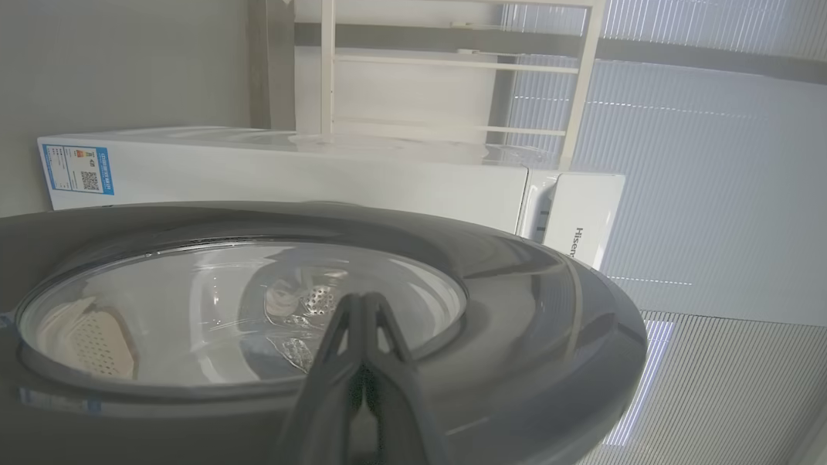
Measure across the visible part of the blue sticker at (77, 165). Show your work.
Real span ≈ 6.6 cm
Opposite edges: (76, 191), (79, 146)
Span in pixels = √((79 - 76)² + (191 - 146)²) = 45 px
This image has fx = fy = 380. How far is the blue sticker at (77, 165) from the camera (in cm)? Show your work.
Distance from the camera = focal length × real span / span in pixels = 380 × 6.6 / 45 = 55.7 cm
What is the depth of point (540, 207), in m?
0.455
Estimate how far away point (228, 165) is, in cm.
49.1
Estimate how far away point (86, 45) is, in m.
0.553
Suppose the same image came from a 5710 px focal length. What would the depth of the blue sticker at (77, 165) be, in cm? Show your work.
Distance from the camera = focal length × real span / span in pixels = 5710 × 6.6 / 45 = 837.5 cm
